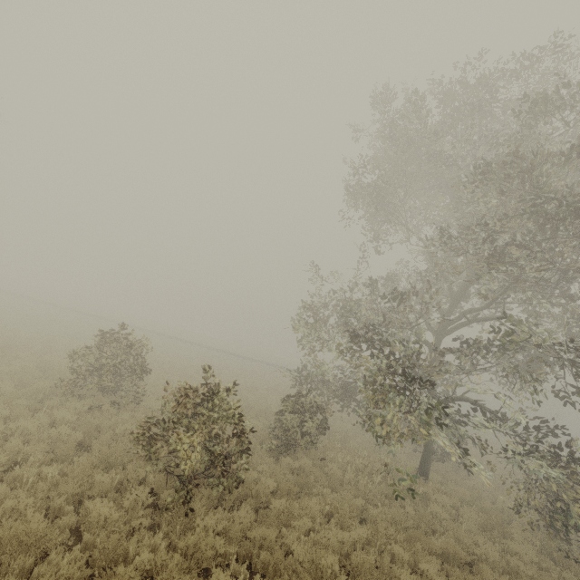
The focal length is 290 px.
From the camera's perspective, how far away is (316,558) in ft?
20.1

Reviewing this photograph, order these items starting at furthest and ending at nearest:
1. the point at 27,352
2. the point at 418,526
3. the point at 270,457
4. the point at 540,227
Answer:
the point at 27,352 → the point at 270,457 → the point at 418,526 → the point at 540,227

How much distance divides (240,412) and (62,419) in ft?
20.1

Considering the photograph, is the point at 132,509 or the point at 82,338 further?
the point at 82,338

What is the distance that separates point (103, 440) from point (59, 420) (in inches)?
64.0

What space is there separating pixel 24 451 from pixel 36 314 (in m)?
28.1

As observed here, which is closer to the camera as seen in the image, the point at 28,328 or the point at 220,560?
the point at 220,560

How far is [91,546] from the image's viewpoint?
5387 mm

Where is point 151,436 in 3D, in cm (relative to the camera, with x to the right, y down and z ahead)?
(-380, 402, 797)

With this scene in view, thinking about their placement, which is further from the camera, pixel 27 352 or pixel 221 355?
pixel 221 355

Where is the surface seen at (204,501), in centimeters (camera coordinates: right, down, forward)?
(-199, 491, 673)

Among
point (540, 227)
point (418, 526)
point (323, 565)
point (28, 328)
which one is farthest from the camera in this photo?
point (28, 328)

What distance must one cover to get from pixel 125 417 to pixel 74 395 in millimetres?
1925

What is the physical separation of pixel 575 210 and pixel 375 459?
12.3 m

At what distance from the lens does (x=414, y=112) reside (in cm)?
1098

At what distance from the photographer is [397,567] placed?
7035 millimetres

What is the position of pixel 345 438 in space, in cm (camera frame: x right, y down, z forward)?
(303, 805, 1576)

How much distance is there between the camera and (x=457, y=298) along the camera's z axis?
13.4 m

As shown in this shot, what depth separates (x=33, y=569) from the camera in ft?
15.8

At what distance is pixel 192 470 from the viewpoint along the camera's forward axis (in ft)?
21.6

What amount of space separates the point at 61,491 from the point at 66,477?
0.38m

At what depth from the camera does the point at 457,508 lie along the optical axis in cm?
1134
